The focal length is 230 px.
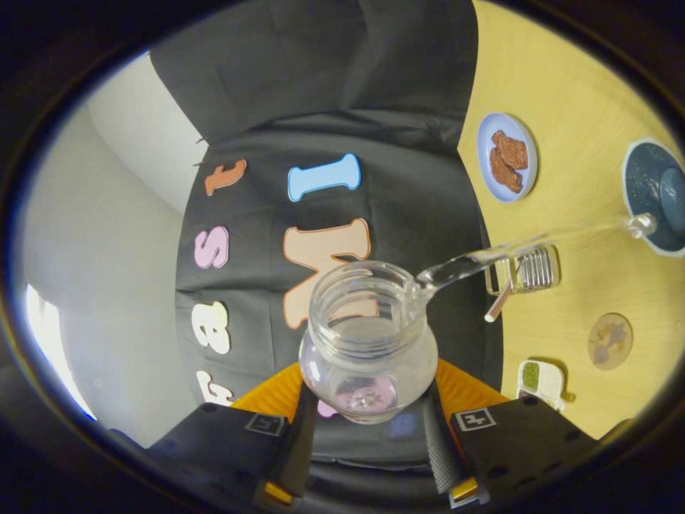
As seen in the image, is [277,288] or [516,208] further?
[277,288]

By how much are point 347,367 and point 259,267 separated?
793 millimetres

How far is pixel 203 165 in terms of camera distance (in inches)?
46.38

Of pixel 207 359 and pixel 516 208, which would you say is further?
pixel 207 359

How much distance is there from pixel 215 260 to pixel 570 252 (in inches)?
43.50

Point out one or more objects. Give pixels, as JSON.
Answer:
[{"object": "bottle", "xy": [368, 343]}, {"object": "table", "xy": [579, 86]}, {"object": "clear stream", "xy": [480, 260]}]

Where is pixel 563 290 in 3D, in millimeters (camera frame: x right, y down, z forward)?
(316, 52, 222)

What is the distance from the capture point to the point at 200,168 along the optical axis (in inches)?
46.70

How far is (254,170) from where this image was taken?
0.995m

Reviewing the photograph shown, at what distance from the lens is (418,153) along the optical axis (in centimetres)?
75.3

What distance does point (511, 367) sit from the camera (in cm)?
35.5

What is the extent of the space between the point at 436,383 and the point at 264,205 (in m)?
0.943

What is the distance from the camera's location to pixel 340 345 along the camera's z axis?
3.24 inches

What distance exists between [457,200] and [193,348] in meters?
1.290

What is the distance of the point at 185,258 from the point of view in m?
0.981

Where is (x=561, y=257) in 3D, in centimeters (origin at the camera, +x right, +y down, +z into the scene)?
(31.2, -0.4, 22.6)

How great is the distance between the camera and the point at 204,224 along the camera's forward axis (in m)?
0.998

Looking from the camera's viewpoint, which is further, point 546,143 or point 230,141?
point 230,141
